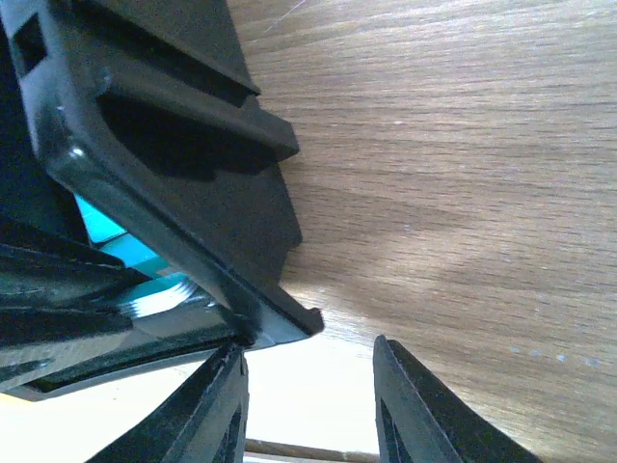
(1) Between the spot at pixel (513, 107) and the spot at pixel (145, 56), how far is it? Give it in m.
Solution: 0.086 metres
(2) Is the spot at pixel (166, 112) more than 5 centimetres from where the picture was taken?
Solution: yep
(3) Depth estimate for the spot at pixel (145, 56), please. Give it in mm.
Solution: 68 millimetres
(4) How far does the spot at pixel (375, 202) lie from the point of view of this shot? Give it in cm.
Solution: 11.2 centimetres
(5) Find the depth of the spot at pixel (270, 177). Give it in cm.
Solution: 11.0 centimetres
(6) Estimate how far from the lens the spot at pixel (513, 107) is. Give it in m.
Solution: 0.095 metres
